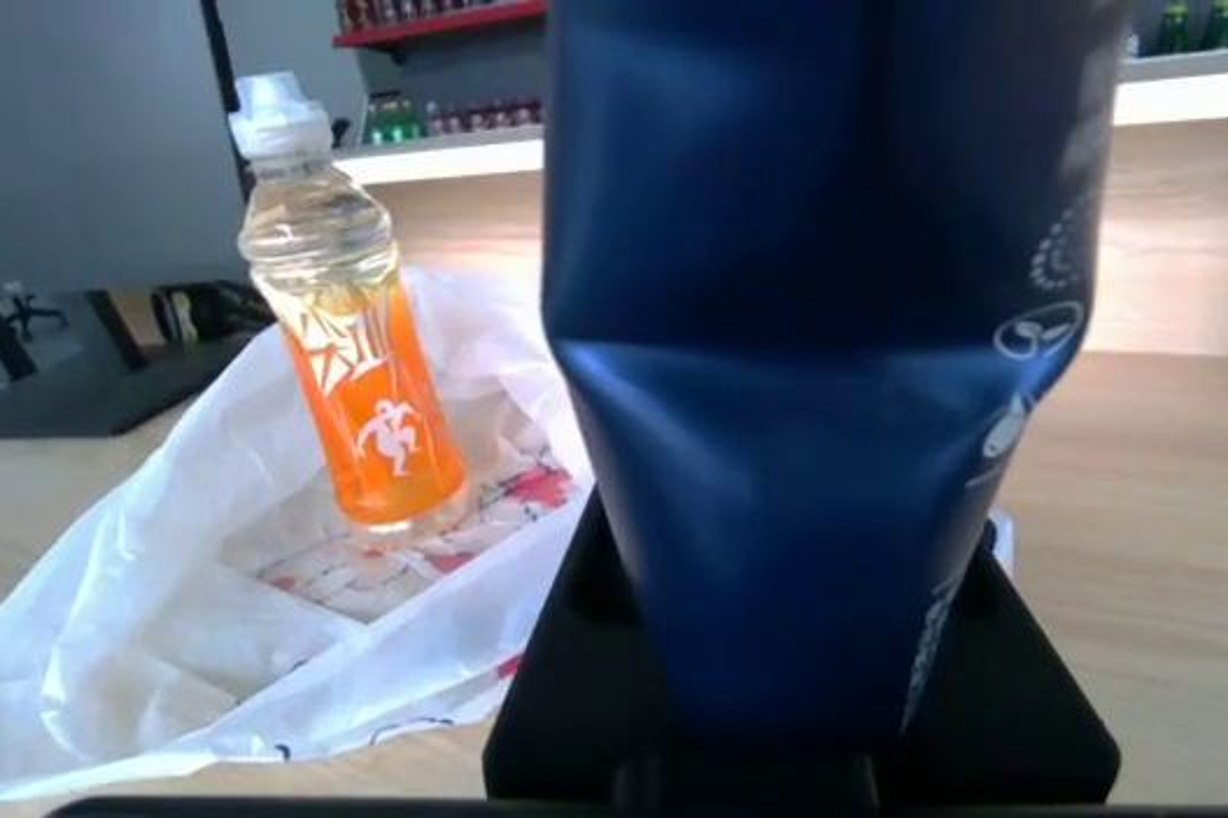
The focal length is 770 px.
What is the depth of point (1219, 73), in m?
0.33
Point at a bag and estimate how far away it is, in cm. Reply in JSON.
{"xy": [203, 637], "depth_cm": 34.7}
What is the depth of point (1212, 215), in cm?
44.6
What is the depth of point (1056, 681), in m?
0.07
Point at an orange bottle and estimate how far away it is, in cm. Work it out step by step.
Location: (318, 245)
Edges: (254, 76), (431, 533)
Apparent span = √((431 − 254)² + (533 − 76)²) = 490 px
Actual span ≈ 23.3 cm
Depth = focal length × actual span / apparent span = 770 × 23.3 / 490 = 36.6 cm
